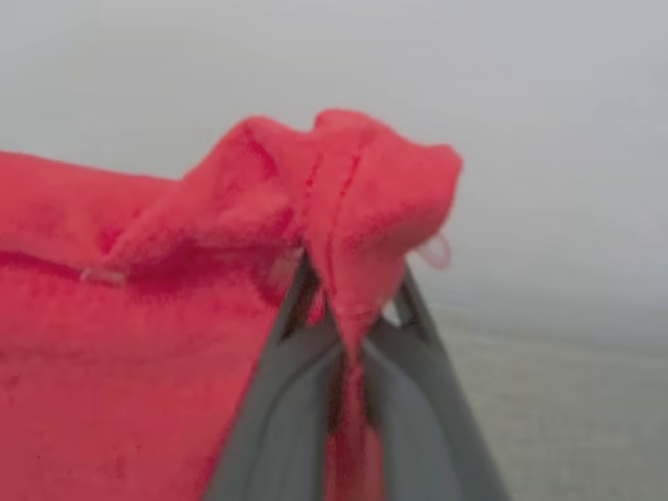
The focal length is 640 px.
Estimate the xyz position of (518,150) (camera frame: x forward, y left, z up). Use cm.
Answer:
(48.1, -14.3, 7.8)

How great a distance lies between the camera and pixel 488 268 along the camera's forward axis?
1.858 ft

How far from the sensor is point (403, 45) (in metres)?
0.450

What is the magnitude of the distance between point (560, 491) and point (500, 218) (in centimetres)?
25.6

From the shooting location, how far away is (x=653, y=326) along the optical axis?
53.1 cm

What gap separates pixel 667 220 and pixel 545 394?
21.4 cm

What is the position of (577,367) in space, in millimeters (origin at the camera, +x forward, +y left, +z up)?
(382, -147, -70)

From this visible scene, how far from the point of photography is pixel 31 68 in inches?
21.49

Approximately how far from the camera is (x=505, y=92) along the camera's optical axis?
45.4 centimetres

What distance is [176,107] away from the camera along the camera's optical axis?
1.754 ft

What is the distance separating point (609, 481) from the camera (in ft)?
1.058

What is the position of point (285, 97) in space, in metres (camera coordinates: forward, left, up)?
(0.502, 0.040, 0.124)

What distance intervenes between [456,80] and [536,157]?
89 millimetres

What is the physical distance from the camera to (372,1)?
0.434 metres

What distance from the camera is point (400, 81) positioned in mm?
468
